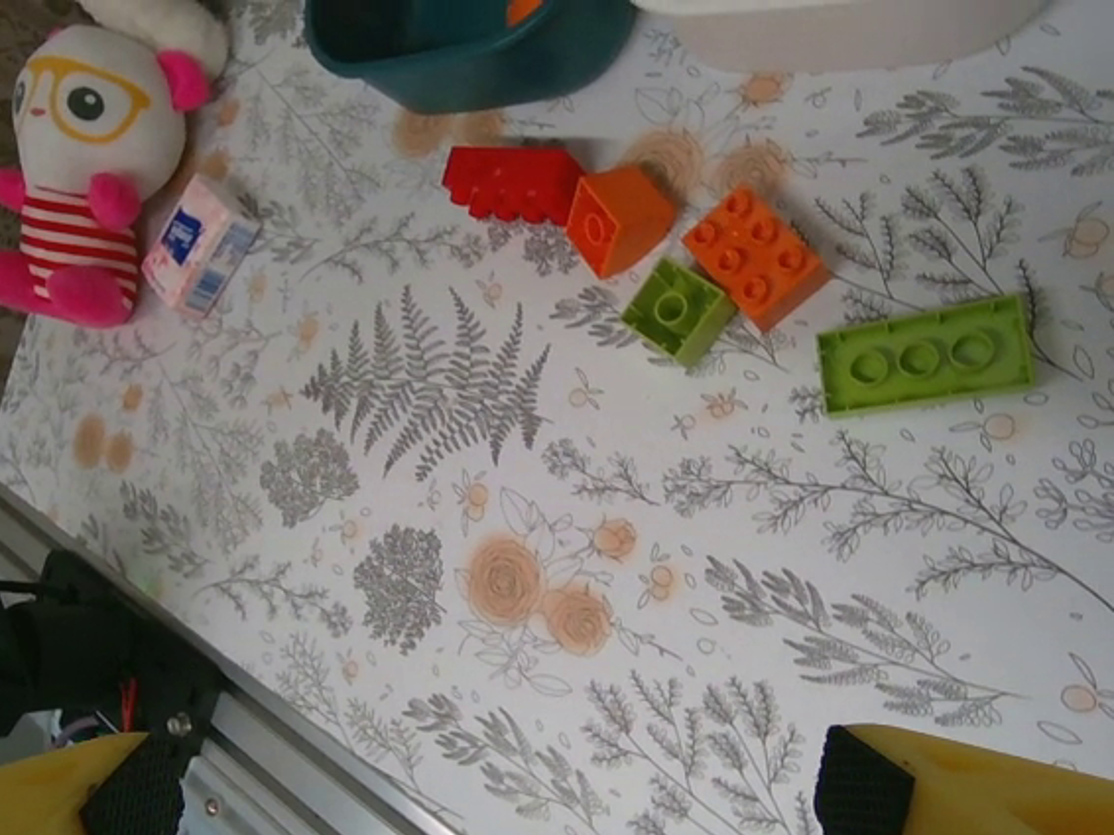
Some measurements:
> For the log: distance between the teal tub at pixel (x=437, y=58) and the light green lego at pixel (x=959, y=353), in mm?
Straight line: 239 mm.
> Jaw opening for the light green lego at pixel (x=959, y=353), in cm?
Approximately 3.1 cm.
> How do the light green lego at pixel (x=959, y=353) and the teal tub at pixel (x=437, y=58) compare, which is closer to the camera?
The light green lego is nearer.
